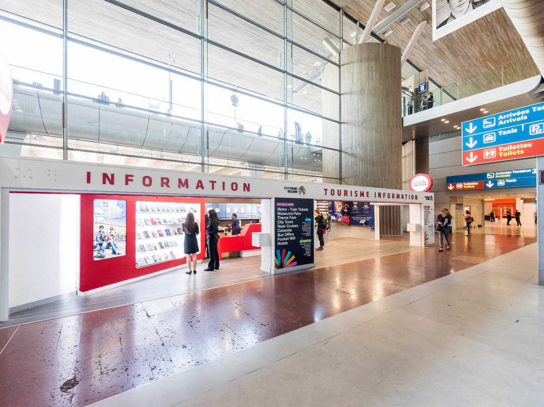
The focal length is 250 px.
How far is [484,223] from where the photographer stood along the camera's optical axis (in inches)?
866

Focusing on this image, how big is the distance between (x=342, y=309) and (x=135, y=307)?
327 cm

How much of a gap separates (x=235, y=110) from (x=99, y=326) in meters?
7.00

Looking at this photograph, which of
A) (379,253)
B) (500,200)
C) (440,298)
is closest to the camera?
(440,298)

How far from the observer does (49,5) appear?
6.93 m

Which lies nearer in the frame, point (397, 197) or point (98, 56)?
point (98, 56)

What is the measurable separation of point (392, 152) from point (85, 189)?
1188 cm

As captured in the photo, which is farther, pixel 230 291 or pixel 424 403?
pixel 230 291

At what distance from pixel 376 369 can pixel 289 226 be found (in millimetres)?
4047

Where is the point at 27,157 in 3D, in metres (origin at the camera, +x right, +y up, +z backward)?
(-3.33, 0.62, -3.41)

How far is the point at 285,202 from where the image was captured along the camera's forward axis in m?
6.18

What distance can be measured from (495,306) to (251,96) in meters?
8.39

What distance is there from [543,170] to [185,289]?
7349 millimetres

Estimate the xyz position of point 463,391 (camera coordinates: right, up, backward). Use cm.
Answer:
(157, -154, -205)

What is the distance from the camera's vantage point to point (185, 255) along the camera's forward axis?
6820 millimetres

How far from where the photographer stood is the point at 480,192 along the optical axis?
14969mm

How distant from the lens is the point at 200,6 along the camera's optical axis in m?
8.03

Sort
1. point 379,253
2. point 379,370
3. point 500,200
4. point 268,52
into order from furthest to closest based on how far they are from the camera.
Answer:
point 500,200 > point 268,52 > point 379,253 > point 379,370

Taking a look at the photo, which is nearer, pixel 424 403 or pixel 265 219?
pixel 424 403

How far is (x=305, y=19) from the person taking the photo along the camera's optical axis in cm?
1077

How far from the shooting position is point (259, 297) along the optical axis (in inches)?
172

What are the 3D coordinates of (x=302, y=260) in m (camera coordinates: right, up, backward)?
(0.79, -1.49, -6.50)

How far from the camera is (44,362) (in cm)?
254
